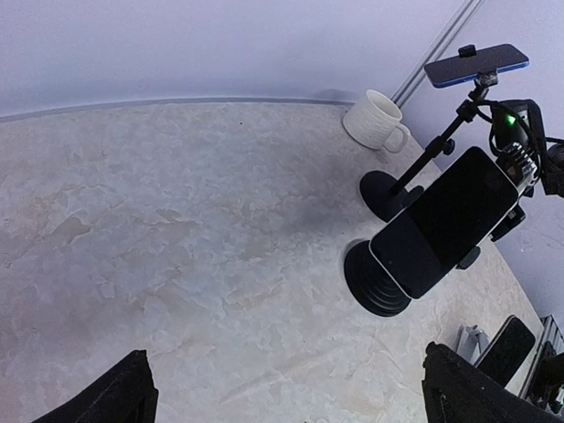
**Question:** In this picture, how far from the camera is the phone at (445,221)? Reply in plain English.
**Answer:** About 26.1 cm.

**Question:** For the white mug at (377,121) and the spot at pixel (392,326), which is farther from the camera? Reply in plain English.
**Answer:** That's the white mug at (377,121).

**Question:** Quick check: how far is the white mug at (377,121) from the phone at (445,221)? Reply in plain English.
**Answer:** My estimate is 36.9 cm.

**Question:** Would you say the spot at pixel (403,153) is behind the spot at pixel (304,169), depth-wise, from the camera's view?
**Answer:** yes

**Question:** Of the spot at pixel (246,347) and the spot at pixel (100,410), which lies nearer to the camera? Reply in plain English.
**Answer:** The spot at pixel (100,410) is nearer.

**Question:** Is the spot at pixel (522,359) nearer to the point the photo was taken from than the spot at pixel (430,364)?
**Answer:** no

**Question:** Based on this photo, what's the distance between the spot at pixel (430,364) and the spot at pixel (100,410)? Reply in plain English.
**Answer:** approx 9.9 cm

